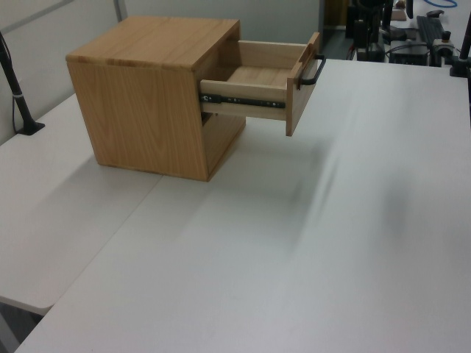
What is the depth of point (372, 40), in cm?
105.5
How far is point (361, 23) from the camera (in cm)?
92.7
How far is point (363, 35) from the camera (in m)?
0.939
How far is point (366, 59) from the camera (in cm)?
100.0
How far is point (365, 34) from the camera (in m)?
0.937
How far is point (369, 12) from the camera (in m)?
0.936
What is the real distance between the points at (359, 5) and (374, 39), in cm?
13.8
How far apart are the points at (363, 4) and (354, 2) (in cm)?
2.4
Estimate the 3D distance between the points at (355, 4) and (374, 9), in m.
0.044
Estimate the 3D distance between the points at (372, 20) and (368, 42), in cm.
4.6
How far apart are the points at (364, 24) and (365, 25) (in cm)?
0.2
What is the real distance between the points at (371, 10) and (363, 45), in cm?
7.2
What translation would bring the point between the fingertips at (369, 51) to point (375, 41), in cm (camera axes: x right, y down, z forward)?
2.2, -2.8, 2.1
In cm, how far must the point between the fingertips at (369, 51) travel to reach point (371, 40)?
4.1
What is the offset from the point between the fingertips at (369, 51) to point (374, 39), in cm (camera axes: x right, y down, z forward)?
1.8, -3.3, 1.9
